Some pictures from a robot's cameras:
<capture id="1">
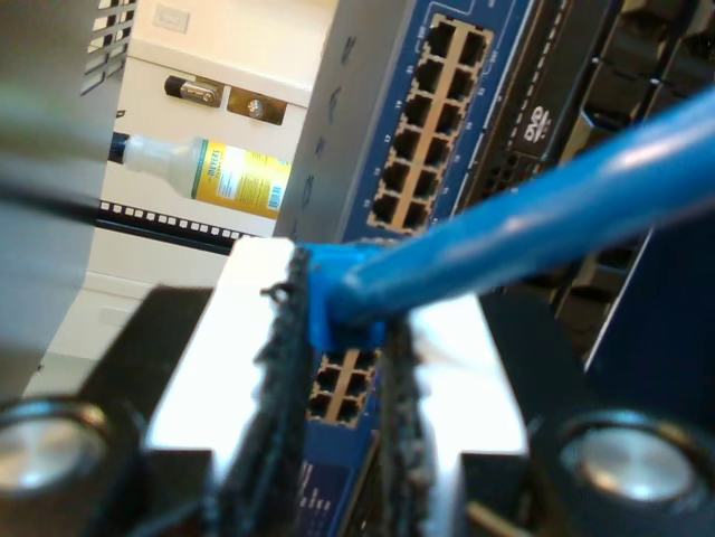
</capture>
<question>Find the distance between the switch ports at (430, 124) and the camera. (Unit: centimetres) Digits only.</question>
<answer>29.5</answer>
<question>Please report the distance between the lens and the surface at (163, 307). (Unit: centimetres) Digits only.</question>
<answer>8.6</answer>
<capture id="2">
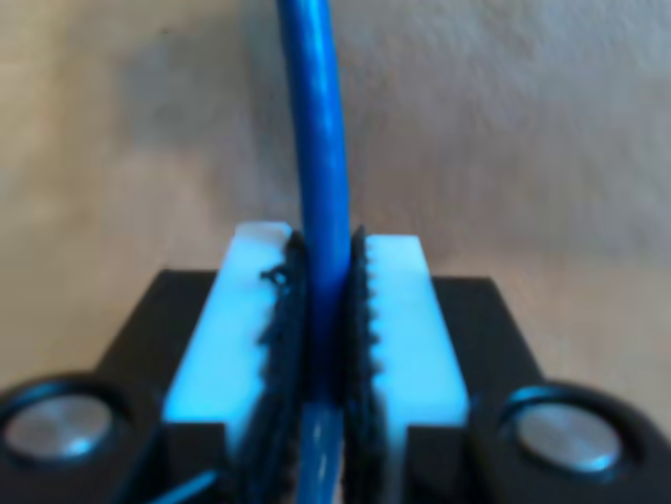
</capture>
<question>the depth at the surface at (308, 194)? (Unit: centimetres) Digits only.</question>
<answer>9.6</answer>
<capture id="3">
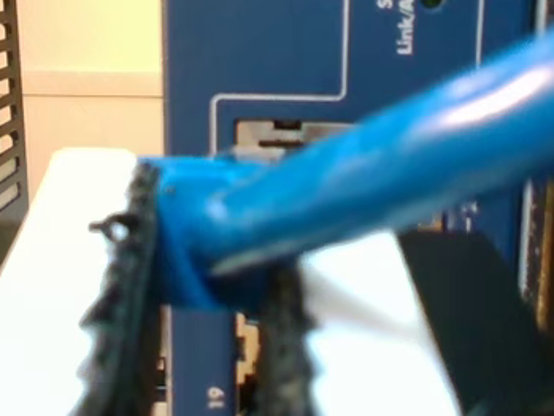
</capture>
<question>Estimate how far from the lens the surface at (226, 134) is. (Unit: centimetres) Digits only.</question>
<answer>12.0</answer>
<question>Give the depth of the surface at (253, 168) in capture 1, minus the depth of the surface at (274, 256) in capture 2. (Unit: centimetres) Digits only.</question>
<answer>84.1</answer>
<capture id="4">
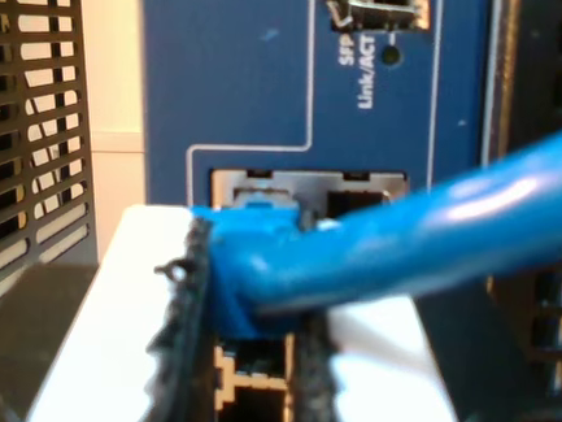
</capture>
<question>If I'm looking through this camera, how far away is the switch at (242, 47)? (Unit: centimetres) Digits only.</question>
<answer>10.0</answer>
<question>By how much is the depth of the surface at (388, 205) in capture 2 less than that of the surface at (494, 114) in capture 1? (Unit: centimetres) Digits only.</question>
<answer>14.4</answer>
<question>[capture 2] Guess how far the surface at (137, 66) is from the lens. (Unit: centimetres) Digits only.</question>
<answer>13.8</answer>
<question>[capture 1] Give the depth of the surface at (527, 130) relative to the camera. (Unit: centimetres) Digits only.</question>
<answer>29.1</answer>
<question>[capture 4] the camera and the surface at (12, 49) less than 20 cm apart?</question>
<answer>no</answer>
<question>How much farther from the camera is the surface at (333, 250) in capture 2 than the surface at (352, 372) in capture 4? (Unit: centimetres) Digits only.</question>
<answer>2.5</answer>
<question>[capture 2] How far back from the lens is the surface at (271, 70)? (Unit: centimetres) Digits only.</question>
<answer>13.6</answer>
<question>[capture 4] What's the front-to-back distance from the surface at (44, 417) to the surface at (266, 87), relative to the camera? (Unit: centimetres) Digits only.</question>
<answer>3.4</answer>
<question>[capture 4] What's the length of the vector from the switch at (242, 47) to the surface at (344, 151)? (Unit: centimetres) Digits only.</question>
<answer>1.8</answer>
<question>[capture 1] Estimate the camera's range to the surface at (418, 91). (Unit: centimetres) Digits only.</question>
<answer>28.7</answer>
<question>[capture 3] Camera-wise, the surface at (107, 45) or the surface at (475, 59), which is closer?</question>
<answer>surface at (475, 59)</answer>
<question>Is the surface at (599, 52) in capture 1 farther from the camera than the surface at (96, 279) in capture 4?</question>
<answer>yes</answer>
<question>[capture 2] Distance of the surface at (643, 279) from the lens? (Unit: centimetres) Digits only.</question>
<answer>14.8</answer>
